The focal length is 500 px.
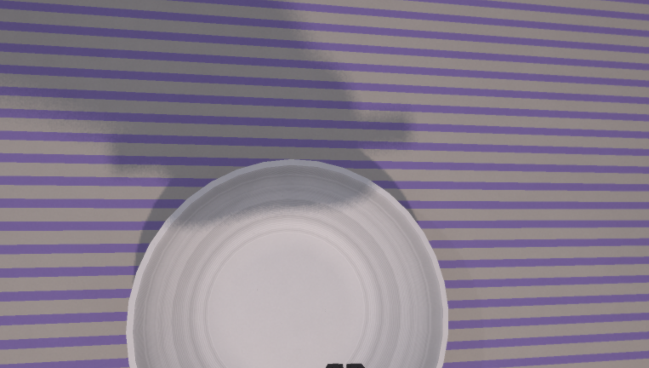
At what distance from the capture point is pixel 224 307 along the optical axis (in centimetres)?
27.3

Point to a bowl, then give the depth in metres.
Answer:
(287,287), 0.282 metres

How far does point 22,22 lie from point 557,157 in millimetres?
330

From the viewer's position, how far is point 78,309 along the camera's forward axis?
26.2 cm

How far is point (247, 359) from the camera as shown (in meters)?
0.273

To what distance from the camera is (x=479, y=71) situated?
32.7cm

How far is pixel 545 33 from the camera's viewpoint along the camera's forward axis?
0.340 metres

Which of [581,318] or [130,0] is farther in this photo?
[581,318]

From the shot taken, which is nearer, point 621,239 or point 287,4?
point 287,4

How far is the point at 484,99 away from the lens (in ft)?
1.066

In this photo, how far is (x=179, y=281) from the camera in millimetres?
260

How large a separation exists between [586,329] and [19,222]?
1.114 ft

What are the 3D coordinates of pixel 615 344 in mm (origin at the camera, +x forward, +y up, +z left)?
(324, -103, -186)

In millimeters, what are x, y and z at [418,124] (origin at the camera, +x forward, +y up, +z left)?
(314, 37, -59)

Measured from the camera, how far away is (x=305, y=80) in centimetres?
30.2

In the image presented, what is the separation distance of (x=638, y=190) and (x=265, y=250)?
25.3cm

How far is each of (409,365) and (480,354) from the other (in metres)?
0.058
